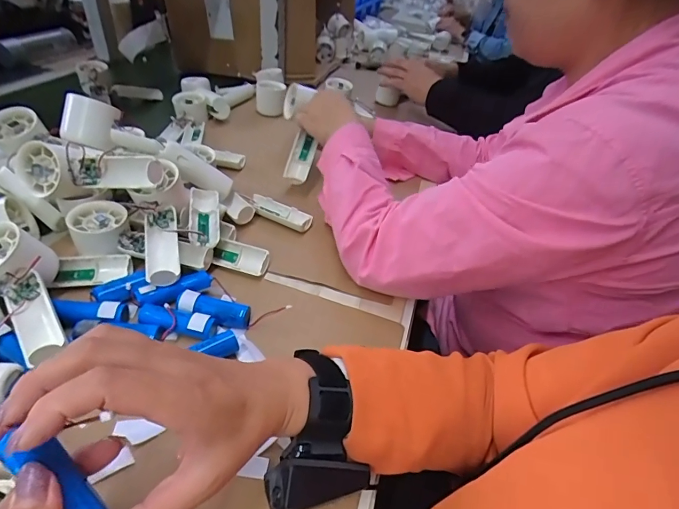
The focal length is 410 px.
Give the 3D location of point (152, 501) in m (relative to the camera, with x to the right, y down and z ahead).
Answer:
(-0.096, 0.127, 0.213)

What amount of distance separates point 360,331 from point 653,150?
0.308 m

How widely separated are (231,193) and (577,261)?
41.3cm

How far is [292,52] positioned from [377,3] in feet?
4.074

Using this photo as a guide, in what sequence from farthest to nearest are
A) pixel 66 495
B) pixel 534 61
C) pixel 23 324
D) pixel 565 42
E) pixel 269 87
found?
pixel 269 87, pixel 534 61, pixel 565 42, pixel 23 324, pixel 66 495

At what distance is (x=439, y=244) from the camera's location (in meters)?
0.381

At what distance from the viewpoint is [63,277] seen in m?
0.431

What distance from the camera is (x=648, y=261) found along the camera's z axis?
34.0 centimetres

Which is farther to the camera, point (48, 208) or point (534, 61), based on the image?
point (48, 208)

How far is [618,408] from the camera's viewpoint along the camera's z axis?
8.54 inches

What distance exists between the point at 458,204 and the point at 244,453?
0.265 m

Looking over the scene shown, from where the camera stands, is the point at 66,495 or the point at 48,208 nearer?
the point at 66,495

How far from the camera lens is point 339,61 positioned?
1.177 meters

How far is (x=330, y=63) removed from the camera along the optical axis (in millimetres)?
1161

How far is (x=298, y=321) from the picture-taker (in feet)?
1.557

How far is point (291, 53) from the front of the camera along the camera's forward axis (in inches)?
36.69

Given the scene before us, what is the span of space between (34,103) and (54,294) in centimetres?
62.4

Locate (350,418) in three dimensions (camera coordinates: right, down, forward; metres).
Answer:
(0.008, 0.113, 0.285)

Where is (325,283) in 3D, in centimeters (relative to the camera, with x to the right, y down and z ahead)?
(-1.7, 3.4, 48.2)

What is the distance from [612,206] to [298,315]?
318 millimetres

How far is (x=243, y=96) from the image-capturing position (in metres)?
0.887

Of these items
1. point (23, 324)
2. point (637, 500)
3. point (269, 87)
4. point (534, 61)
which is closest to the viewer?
point (637, 500)

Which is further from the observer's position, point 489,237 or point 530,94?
point 530,94
